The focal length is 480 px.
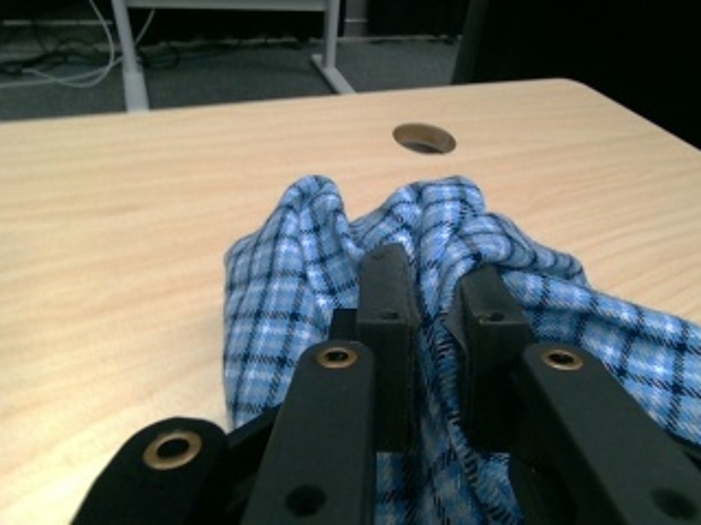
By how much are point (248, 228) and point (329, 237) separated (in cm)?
14.6

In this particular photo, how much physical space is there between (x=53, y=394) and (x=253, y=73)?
198.4 cm

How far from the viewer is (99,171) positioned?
0.960ft

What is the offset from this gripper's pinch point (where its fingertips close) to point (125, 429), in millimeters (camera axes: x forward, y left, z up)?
(63, 98, -53)

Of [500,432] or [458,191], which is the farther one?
[458,191]

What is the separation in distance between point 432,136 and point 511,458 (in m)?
0.326

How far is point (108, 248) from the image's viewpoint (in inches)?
9.61

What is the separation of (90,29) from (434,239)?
7.443 ft

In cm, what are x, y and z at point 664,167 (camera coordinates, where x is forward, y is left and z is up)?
(37.9, -26.3, 8.0)

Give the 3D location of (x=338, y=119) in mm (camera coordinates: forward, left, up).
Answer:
(378, 9, 114)

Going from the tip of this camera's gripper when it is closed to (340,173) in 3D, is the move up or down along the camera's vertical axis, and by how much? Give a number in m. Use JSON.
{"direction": "up", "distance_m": 0.067}

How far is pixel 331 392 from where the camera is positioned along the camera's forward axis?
65 mm

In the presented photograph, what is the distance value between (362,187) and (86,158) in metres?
0.171

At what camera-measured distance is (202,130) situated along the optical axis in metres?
0.343

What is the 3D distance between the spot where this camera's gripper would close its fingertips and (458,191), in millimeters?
31

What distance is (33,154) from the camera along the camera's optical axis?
300mm

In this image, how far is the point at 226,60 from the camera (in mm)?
2041

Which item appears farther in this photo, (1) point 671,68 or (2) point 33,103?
(2) point 33,103

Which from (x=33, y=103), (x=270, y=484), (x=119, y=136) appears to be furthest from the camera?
(x=33, y=103)

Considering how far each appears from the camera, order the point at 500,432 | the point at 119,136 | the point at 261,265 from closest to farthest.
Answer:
the point at 500,432 < the point at 261,265 < the point at 119,136

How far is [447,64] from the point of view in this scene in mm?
2288

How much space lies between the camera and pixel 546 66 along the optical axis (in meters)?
1.225

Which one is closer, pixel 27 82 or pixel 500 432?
pixel 500 432

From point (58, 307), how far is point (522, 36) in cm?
133.6

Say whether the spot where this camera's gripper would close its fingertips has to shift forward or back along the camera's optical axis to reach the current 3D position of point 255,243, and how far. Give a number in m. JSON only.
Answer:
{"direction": "forward", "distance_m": 0.025}

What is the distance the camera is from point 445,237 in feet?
0.358

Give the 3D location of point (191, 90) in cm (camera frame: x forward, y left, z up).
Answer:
(179.7, 58.5, 63.8)
